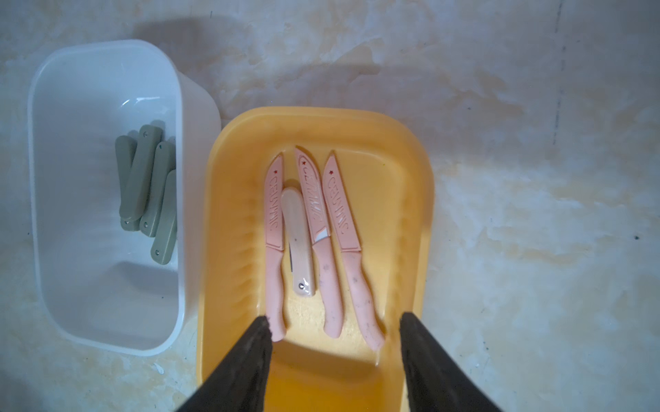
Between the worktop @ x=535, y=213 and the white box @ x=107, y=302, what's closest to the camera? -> The worktop.
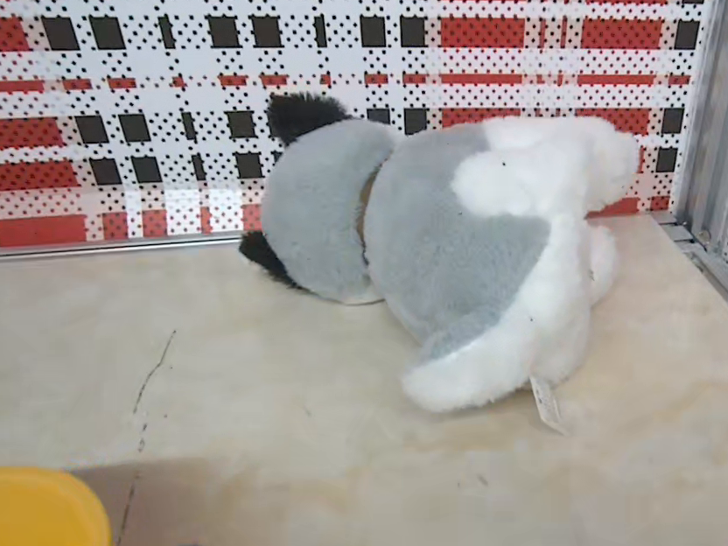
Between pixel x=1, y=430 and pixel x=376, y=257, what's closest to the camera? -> Pixel x=376, y=257.
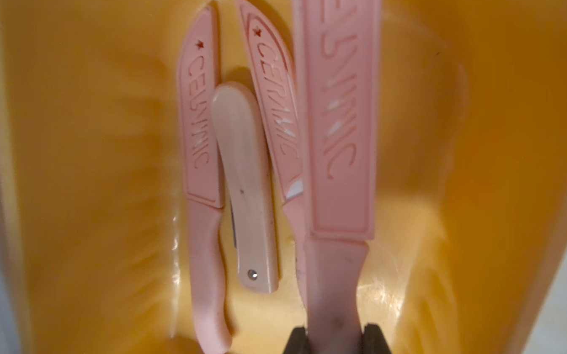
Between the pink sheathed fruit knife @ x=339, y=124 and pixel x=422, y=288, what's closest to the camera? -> The pink sheathed fruit knife @ x=339, y=124.
